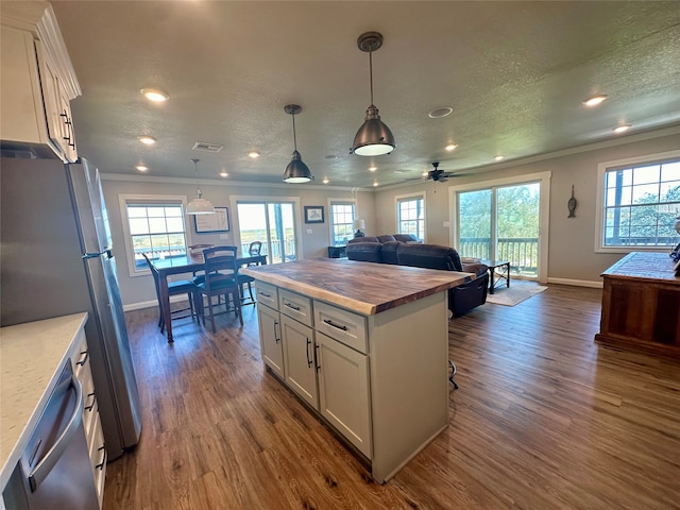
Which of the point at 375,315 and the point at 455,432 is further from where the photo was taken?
the point at 455,432

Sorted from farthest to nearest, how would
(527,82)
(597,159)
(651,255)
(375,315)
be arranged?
(597,159)
(651,255)
(527,82)
(375,315)

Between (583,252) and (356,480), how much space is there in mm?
5433

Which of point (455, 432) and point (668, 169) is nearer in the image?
point (455, 432)

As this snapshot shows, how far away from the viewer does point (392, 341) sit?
1.43m

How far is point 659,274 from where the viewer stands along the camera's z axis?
2605 mm

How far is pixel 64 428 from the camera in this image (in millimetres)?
927

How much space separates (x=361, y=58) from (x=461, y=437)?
99.0 inches

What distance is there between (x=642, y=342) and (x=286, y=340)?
131 inches

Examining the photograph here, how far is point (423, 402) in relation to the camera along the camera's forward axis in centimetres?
165

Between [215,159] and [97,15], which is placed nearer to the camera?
[97,15]

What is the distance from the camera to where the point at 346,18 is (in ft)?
4.83

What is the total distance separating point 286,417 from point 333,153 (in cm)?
342

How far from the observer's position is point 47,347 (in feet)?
3.74

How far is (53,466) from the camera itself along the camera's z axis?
2.72ft

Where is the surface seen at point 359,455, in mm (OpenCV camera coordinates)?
(116, 1180, 1629)

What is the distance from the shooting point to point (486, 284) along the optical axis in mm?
3855

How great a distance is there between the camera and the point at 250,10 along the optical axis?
4.53ft

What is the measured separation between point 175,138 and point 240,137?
71cm

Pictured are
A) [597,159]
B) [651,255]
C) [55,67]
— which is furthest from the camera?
[597,159]

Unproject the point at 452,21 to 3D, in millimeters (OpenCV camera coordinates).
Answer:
(623, -1295, 1535)

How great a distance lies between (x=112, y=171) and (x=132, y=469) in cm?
466

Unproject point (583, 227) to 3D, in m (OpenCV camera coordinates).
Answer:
(4.20, -0.47, 4.76)
